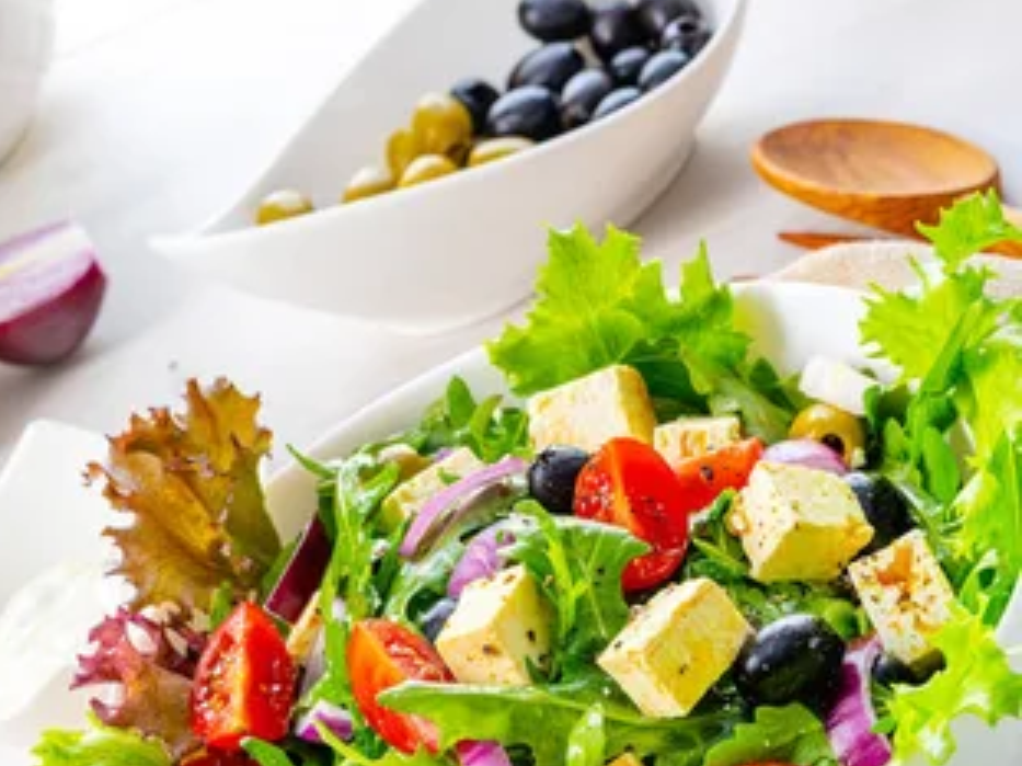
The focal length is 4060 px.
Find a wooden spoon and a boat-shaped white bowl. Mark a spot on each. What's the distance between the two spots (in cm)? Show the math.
Wooden spoon: pixel (875, 169), depth ≈ 102.3 cm
Boat-shaped white bowl: pixel (481, 34), depth ≈ 113.9 cm
Difference in the image plane ≈ 10.3 cm
Depth difference = 113.9 - 102.3 = 11.6 cm
Distance = √(difference in the image plane² + depth difference²) = √(10.3² + 11.6²) = 15.5 cm
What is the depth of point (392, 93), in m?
1.129
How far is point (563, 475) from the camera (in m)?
0.855
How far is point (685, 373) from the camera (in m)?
0.898
